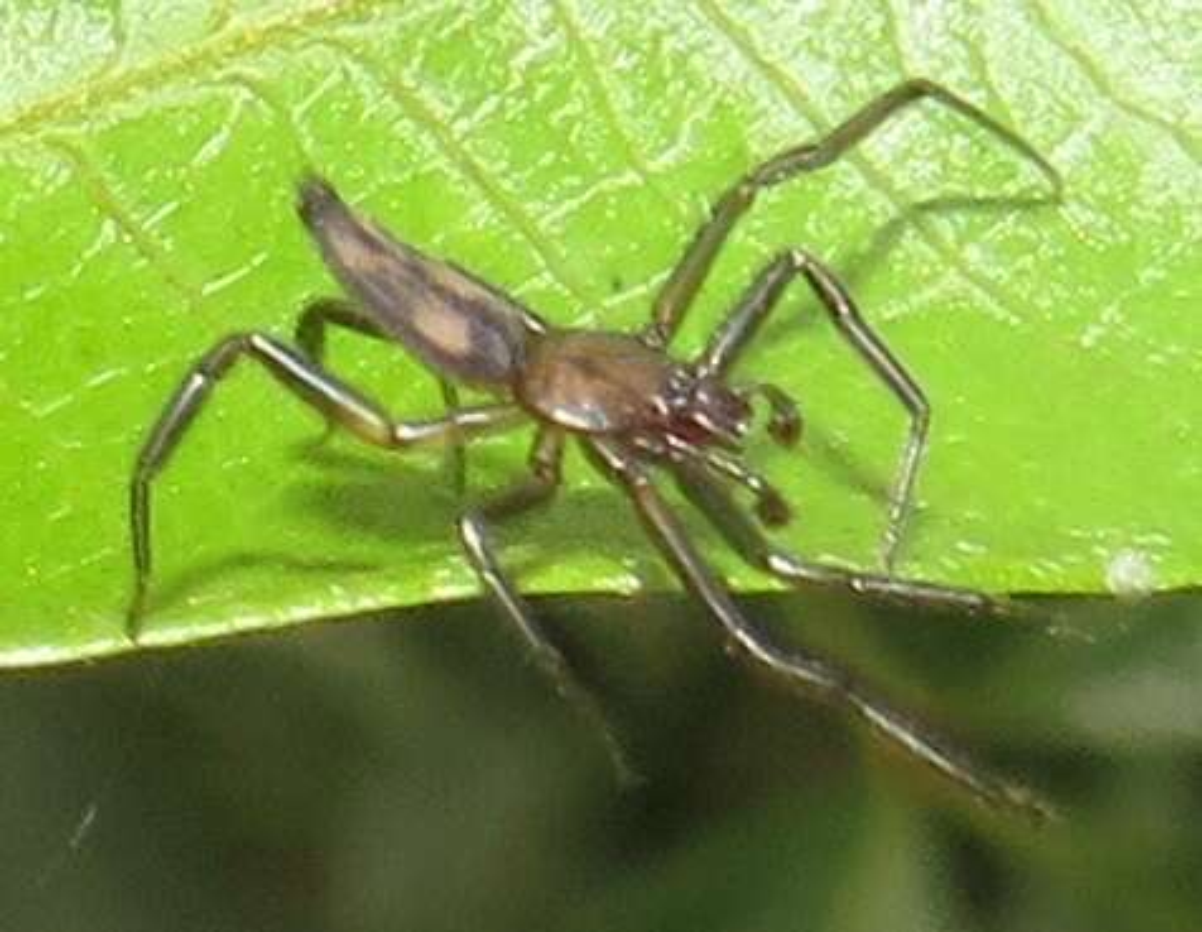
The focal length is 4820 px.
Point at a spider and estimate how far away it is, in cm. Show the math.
Pixel: (612, 420)
Endpoints: (226, 337), (1006, 609)
Apparent size = √((1006 − 226)² + (609 − 337)²) = 826 px
Actual size ≈ 1.6 cm
Distance from the camera = focal length × actual size ÷ apparent size = 4820 × 1.6 ÷ 826 = 9.3 cm
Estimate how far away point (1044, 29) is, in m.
0.088
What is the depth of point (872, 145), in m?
0.088
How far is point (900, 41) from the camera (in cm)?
8.9
